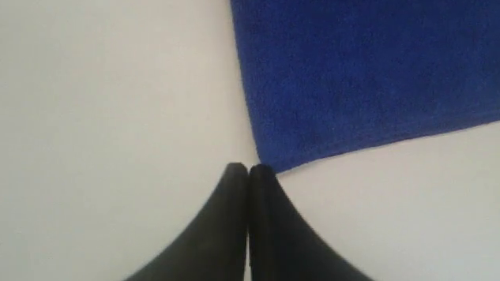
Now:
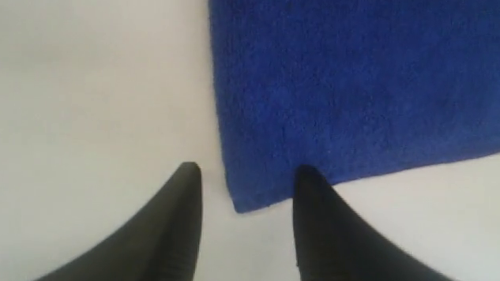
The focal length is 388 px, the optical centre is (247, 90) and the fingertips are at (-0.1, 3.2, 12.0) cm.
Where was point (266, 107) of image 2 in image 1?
[281, 98]
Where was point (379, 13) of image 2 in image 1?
[362, 23]
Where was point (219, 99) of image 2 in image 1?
[247, 93]
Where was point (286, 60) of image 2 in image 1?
[293, 63]
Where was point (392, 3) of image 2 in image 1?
[371, 15]
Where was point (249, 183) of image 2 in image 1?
[274, 153]
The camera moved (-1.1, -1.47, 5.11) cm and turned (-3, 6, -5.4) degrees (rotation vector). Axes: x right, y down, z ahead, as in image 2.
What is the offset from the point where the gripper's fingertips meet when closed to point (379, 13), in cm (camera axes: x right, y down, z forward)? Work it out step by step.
In image 1: (362, 23)
Lens distortion: small
Without the rotation = (362, 23) rotated by (3, -6, 5.4) degrees = (326, 13)
Disparity in x = 326 - 379 = -53 px
Pixels from centre = 326 - 247 = 79 px
Depth = (focal length * move right - pixels from centre * move ahead) / disparity = (388 * (-1.1) - 79 * 5.11) / (-53) = (-426.8 - 403.69) / (-53) = -830.49 / (-53) = 15.7 cm
Right of the camera = (x - centre x) * depth / focal length = (379 - 247) * 15.7 / 388 = 5.3 cm
Down from the camera = (y - centre y) * depth / focal length = (13 - 90) * 15.7 / 388 = -3.1 cm
Offset = (right, down, depth) - fingertips = (5.3, -3.1, 15.7) - (-0.1, 3.2, 12.0) = (5.4, -6.3, 3.7) cm
Between the fingers? no
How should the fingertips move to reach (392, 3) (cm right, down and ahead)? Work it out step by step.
In image 1: (371, 15)
Lens distortion: small
Without the rotation = (371, 15) rotated by (3, -6, 5.4) degrees = (336, 6)
Disparity in x = 336 - 392 = -56 px
Pixels from centre = 336 - 247 = 89 px
Depth = (focal length * move right - pixels from centre * move ahead) / disparity = (388 * (-1.1) - 89 * 5.11) / (-56) = (-426.8 - 454.79) / (-56) = -881.59 / (-56) = 15.7 cm
Right of the camera = (x - centre x) * depth / focal length = (392 - 247) * 15.7 / 388 = 5.9 cm
Down from the camera = (y - centre y) * depth / focal length = (3 - 90) * 15.7 / 388 = -3.5 cm
Offset = (right, down, depth) - fingertips = (5.9, -3.5, 15.7) - (-0.1, 3.2, 12.0) = (6.0, -6.7, 3.7) cm
Between the fingers? no
